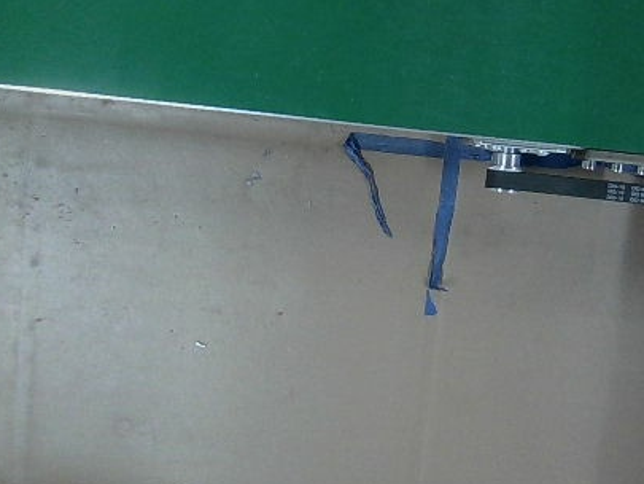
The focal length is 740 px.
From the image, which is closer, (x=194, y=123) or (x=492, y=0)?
(x=492, y=0)

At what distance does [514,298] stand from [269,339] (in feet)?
0.503

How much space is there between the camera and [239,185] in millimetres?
449

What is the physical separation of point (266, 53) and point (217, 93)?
3.1 centimetres

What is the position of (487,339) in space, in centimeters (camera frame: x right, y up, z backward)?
(10.3, -6.1, -45.4)

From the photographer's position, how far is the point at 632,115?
36.4cm

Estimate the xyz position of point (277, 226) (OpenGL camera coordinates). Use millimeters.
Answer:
(-27, 9, -451)

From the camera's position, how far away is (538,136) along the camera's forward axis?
0.367 m

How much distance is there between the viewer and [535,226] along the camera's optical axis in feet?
1.456

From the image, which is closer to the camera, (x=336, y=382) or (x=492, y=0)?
(x=492, y=0)

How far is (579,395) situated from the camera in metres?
0.455

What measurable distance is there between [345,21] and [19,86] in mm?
164

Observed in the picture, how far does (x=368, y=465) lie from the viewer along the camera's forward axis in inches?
18.39

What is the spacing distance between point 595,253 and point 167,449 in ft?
0.959

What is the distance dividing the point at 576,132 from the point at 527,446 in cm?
20.7

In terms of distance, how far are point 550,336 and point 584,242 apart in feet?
0.202

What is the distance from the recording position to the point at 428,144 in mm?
441

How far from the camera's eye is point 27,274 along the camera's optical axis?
1.514 feet

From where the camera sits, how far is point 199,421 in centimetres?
46.9

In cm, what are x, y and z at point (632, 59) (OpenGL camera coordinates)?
(15.5, 9.1, -36.2)

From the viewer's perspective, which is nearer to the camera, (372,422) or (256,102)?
(256,102)
